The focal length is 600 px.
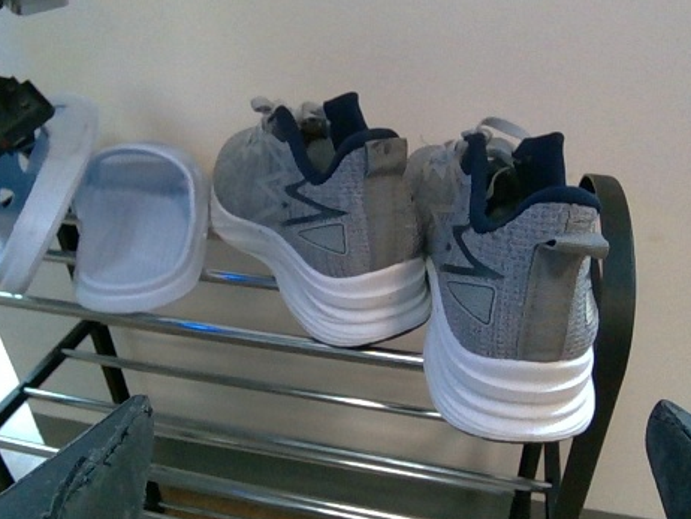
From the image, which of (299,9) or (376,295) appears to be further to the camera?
(299,9)

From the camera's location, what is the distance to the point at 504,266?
0.846ft

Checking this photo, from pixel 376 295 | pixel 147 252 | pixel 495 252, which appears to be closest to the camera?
pixel 495 252

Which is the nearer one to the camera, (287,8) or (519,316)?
(519,316)

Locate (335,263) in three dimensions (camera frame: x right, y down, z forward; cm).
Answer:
(-0.5, 0.3, 31.9)

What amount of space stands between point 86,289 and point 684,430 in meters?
0.418

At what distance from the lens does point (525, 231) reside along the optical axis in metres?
0.248

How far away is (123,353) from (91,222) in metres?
0.371

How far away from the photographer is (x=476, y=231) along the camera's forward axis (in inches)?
10.59

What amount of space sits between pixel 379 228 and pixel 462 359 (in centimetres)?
7.9

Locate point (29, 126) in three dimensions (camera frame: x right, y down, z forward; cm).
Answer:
(-19.2, -8.1, 36.5)

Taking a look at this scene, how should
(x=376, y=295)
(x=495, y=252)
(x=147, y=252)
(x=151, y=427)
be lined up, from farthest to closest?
(x=147, y=252)
(x=376, y=295)
(x=495, y=252)
(x=151, y=427)

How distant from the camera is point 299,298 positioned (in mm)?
344

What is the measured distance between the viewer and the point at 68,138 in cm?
40.7

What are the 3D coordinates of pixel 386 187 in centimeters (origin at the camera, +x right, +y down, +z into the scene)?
(2.1, -3.6, 30.2)

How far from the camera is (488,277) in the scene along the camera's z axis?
26.6 cm

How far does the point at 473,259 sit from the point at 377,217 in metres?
0.058

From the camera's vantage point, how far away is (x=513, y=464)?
71.9 cm

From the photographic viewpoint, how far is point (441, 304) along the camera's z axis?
0.304 metres

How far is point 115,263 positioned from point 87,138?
0.296 ft

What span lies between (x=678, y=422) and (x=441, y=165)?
0.788ft

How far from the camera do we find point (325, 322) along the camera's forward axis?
336 millimetres

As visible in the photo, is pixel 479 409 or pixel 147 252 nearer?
pixel 479 409
